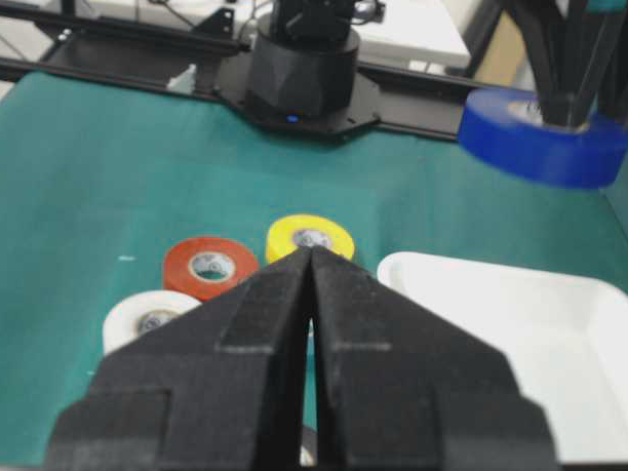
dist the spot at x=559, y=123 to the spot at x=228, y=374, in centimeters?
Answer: 27.0 centimeters.
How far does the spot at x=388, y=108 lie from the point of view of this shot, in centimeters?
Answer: 87.2 centimeters.
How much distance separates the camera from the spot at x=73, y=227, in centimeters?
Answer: 57.0 centimeters.
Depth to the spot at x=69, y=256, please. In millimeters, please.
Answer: 540 millimeters.
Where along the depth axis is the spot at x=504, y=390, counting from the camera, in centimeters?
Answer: 6.1 centimeters.
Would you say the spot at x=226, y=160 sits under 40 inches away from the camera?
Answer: Yes.
